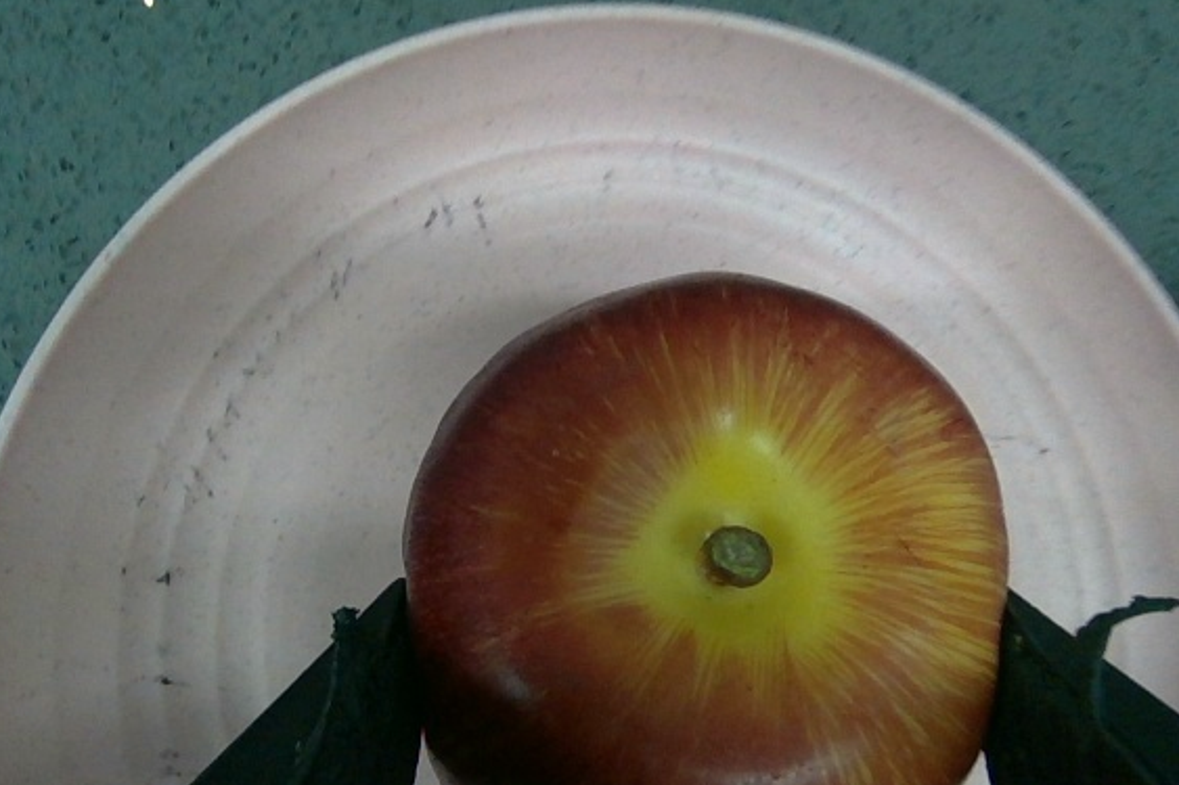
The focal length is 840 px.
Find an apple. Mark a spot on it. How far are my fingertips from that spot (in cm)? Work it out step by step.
Where the fingertips would meet: at (694, 612), depth ≈ 10.2 cm
Apple: at (706, 536), depth ≈ 8.5 cm
Forward = object depth - fingertip depth = 8.5 - 10.2 = -1.7 cm
Right of the fingertips ≈ -0.1 cm
Down from the fingertips ≈ -1.1 cm
Straight-line distance = √(forward² + right² + down²) = √((-1.7)² + (-0.1)² + (-1.1)²) = 2.0 cm
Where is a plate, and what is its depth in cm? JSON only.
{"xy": [227, 405], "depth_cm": 15.2}
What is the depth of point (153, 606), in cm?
14.5
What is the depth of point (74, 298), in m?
0.134
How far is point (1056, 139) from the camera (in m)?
0.198
